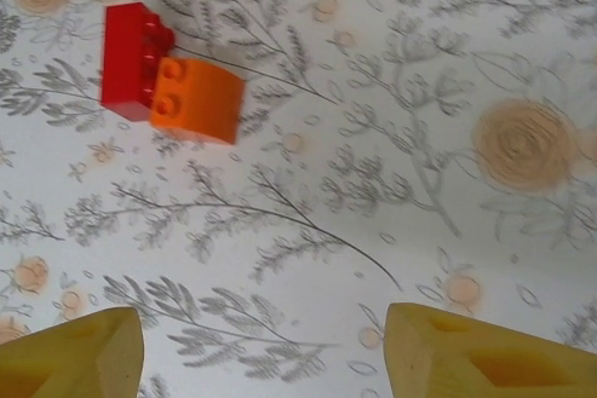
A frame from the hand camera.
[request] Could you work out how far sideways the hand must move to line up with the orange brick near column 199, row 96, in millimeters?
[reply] I'd say 25 mm left.
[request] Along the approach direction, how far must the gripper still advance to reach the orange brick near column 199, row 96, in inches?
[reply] About 4.9 in.
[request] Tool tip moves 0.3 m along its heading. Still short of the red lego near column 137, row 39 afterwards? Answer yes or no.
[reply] no
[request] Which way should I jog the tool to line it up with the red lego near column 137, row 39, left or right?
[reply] Left, I think.
